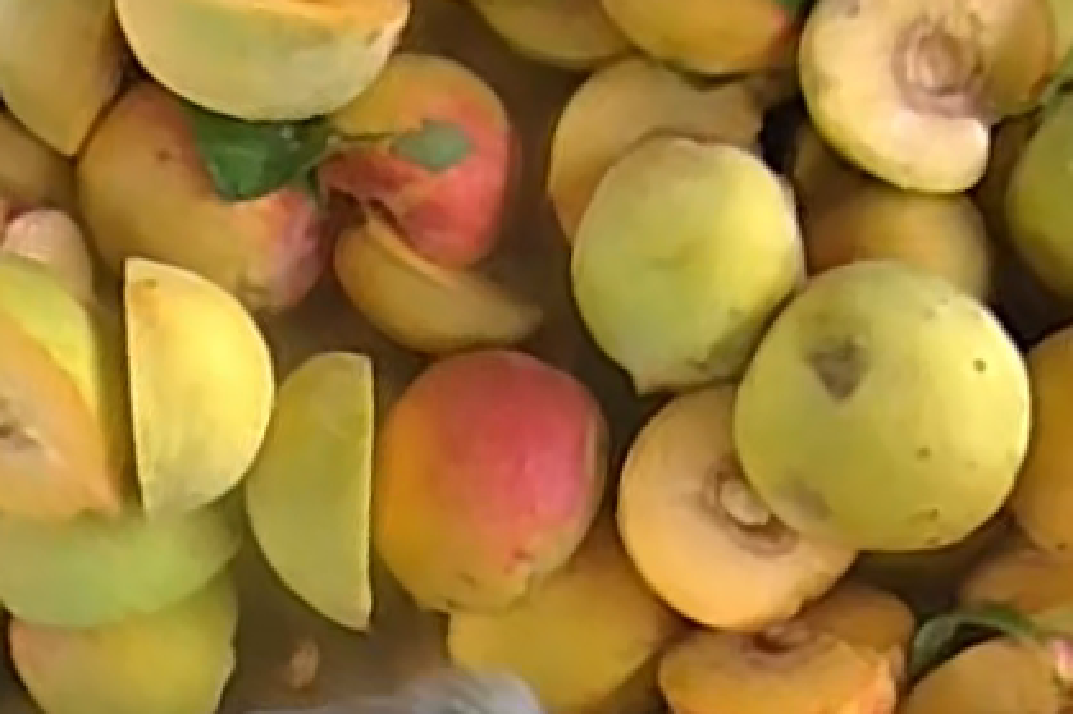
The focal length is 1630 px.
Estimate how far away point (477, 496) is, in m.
0.408
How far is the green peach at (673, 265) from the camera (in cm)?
41.5
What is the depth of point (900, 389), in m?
0.374
